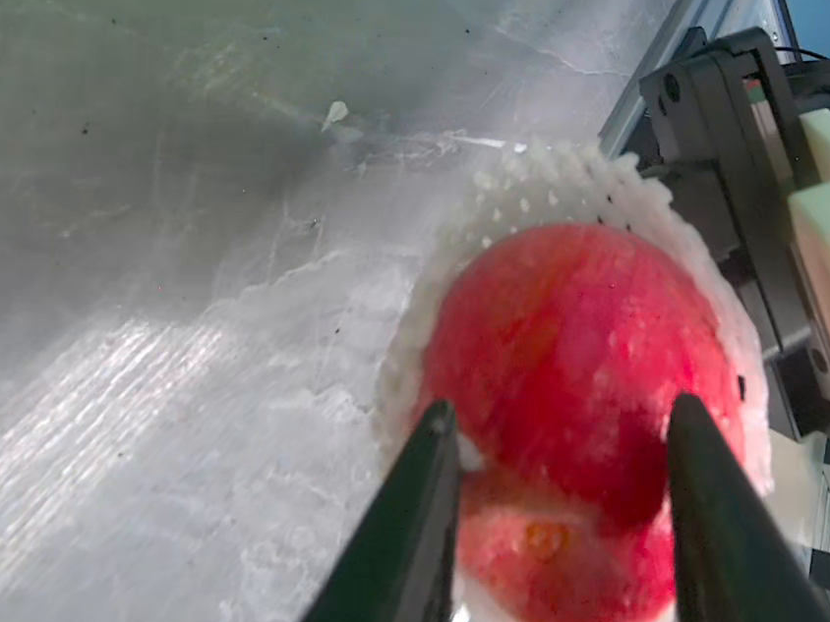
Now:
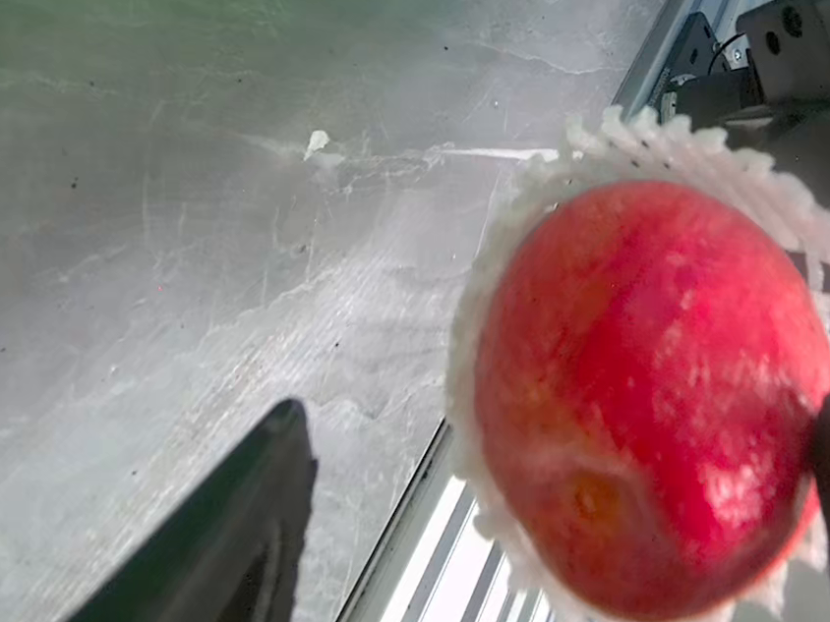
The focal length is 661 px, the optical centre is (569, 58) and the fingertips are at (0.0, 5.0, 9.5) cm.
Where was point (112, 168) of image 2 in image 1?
[126, 117]
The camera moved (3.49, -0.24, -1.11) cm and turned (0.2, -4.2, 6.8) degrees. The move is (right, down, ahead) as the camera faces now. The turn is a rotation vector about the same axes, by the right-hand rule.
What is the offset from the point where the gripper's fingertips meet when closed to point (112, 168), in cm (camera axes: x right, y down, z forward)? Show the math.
In image 1: (126, 117)
Lens distortion: small
Without the rotation = (126, 117) rotated by (-0.2, 4.2, -6.8) degrees = (202, 164)
Parallax in x = 202 - 112 = 90 px
Pixels from centre = 202 - 569 = -367 px
Depth = (focal length · move right - pixels from centre · move ahead) / parallax = (661 · 3.49 - (-367) · (-1.11)) / 90 = (2306.89 - 407.37) / 90 = 1899.52 / 90 = 21.1 cm
Right of the camera ≈ -14.5 cm
Down from the camera ≈ 3.3 cm
From the fingertips = (right, down, depth) - fingertips = (-14.5, 3.3, 21.1) - (0.0, 5.0, 9.5) = (-14.5, -1.7, 11.6) cm
Between the fingers? no
